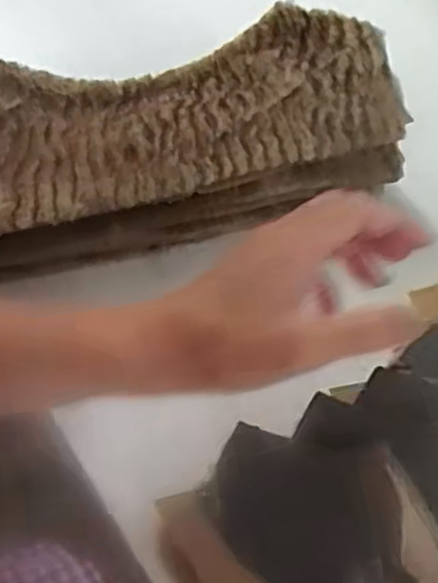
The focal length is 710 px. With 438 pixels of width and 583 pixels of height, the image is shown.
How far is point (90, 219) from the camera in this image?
1.469 feet

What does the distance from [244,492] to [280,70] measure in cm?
29.9

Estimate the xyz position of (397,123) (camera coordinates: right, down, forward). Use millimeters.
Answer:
(129, -122, 519)

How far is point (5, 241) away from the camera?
0.446 metres

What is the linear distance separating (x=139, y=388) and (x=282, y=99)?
262 mm

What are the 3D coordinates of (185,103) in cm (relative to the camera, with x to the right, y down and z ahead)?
(-2.4, -13.6, 50.5)

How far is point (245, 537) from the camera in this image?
1.223 feet

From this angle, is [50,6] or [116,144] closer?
[116,144]

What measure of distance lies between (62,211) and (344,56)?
0.238m

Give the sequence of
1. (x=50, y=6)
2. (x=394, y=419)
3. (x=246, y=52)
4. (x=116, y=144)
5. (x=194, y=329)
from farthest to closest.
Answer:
(x=50, y=6)
(x=246, y=52)
(x=116, y=144)
(x=394, y=419)
(x=194, y=329)

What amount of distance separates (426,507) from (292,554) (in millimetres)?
70

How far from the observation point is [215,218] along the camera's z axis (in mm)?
486

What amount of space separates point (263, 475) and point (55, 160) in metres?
0.239

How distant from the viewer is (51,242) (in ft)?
1.490

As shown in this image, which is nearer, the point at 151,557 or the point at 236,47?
the point at 151,557

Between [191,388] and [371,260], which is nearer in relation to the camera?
[191,388]

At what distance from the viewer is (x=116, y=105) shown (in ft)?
1.608

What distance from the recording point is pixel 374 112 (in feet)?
1.689

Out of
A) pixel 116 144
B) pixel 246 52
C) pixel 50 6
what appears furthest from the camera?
pixel 50 6

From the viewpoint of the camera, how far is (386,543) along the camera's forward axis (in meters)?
0.352

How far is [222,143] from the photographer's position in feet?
1.602

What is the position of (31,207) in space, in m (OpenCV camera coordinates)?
(-0.118, -0.053, 0.438)

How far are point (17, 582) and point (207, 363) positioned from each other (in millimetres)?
211
